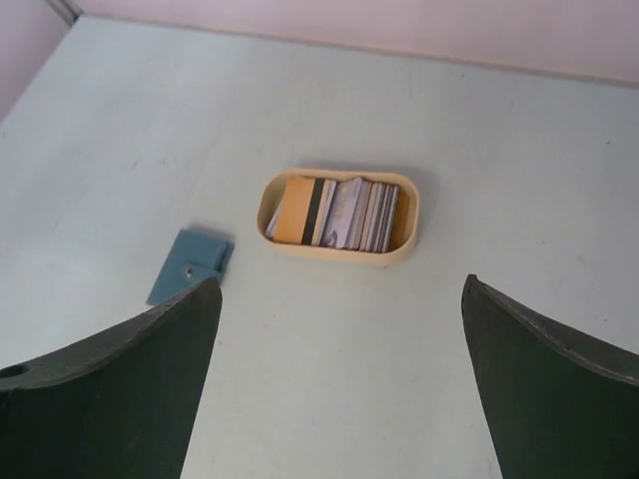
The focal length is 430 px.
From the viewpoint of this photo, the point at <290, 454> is 444 millimeters away.
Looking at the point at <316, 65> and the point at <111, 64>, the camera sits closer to the point at <316, 65>.
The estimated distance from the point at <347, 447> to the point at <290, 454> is 61 millimeters.
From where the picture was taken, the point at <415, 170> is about 533 millimeters away.
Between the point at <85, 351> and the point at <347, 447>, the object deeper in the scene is the point at <347, 447>.
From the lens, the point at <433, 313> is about 459 millimeters away.
